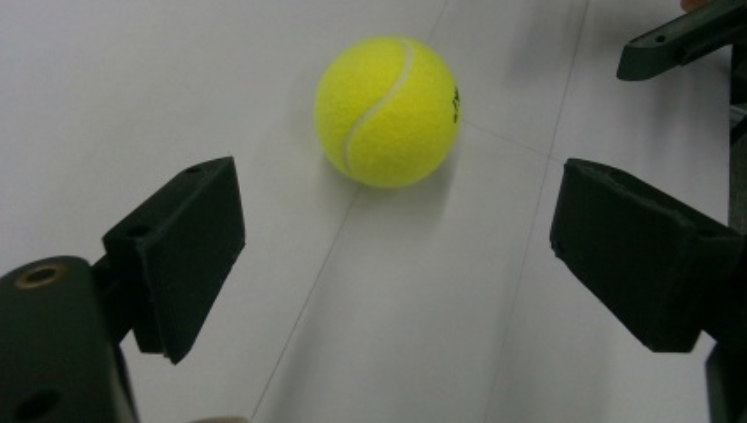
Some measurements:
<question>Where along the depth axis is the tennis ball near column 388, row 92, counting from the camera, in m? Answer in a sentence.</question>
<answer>The tennis ball near column 388, row 92 is at a depth of 0.147 m.</answer>
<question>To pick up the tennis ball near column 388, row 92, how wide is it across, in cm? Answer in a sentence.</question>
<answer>The true width of the tennis ball near column 388, row 92 is 6.0 cm.</answer>
